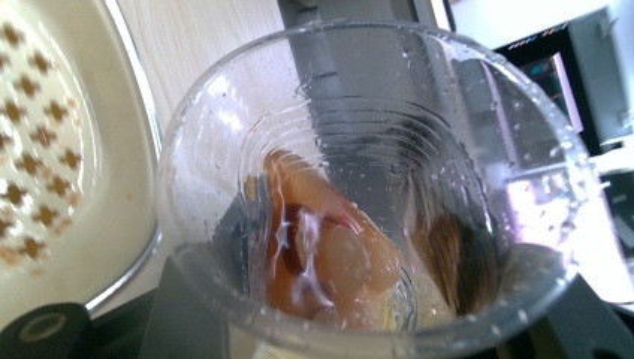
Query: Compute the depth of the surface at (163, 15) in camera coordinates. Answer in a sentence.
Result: Judging by eye, the surface at (163, 15) is 30.8cm from the camera.
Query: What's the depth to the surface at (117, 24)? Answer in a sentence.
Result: The camera is separated from the surface at (117, 24) by 26.8cm.
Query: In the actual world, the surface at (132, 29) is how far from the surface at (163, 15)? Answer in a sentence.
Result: The distance from the surface at (132, 29) to the surface at (163, 15) is 4.2cm.
